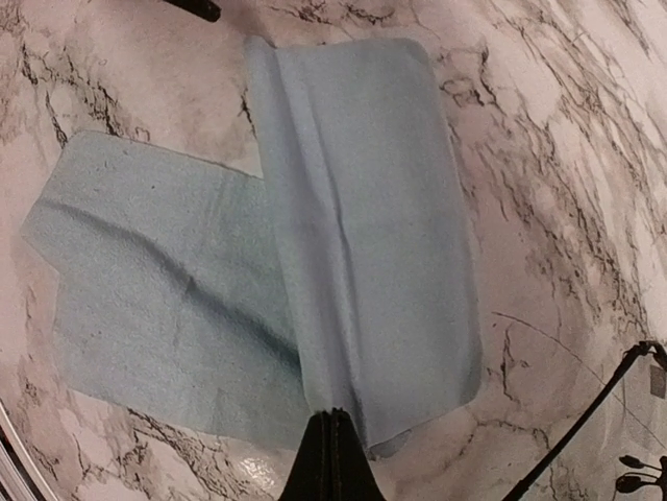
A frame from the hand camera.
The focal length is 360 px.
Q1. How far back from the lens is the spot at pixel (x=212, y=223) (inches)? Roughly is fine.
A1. Around 4 in

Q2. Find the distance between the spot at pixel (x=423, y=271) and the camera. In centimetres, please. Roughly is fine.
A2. Around 12 cm

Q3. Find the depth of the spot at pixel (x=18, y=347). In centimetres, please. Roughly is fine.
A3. Around 10 cm

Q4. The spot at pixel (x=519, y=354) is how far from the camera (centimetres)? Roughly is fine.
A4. Around 12 cm

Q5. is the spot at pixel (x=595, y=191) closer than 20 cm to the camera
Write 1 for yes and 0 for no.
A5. 1

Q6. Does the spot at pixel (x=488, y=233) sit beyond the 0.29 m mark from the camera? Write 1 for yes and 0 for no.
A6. 0

